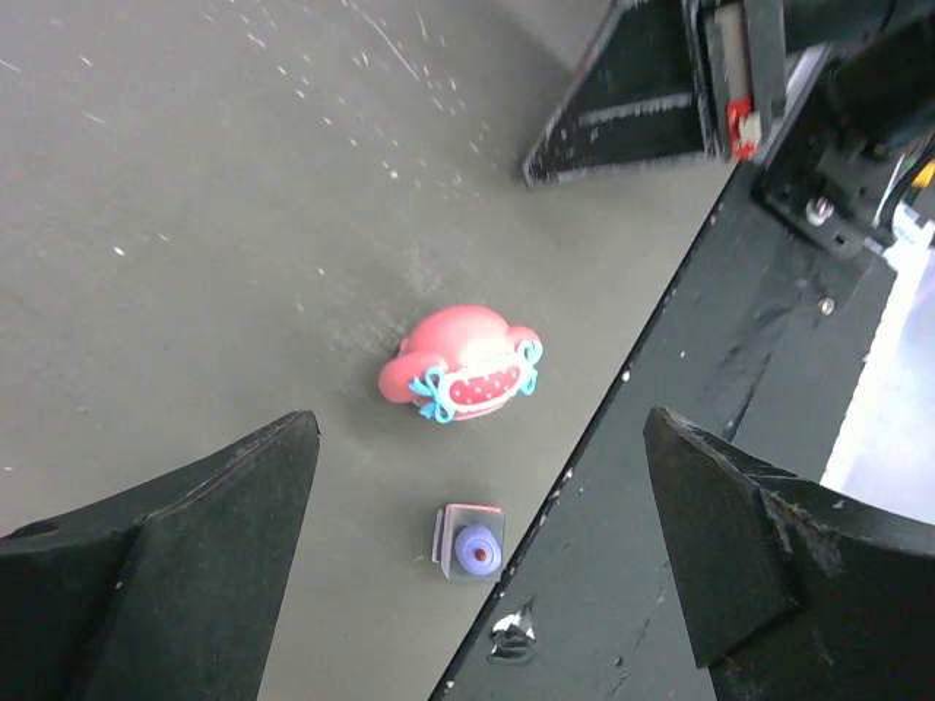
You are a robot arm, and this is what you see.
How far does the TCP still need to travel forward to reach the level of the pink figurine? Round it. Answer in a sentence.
Along the tool axis, the pink figurine sits beyond the tool tip by 3 cm.

